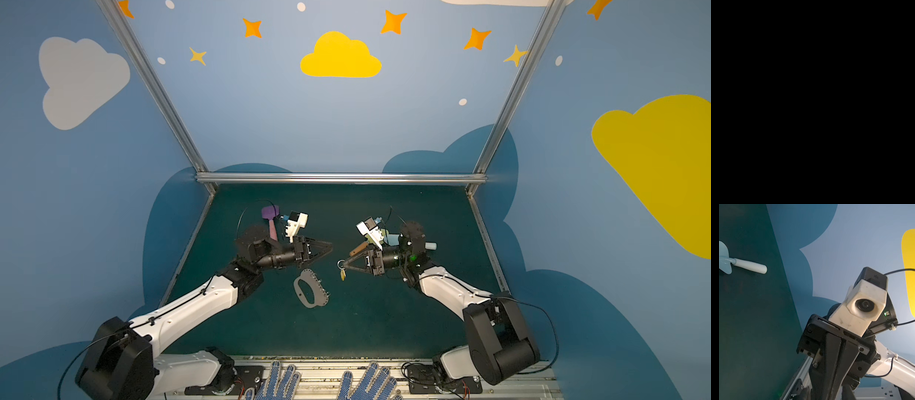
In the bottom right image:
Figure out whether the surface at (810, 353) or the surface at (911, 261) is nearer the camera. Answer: The surface at (810, 353).
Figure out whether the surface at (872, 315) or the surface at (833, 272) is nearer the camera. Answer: The surface at (872, 315).
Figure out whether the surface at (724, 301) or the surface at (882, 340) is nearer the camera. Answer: The surface at (724, 301).
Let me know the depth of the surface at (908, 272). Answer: Around 60.8 centimetres.
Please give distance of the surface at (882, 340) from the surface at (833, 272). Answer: Around 37.5 centimetres.
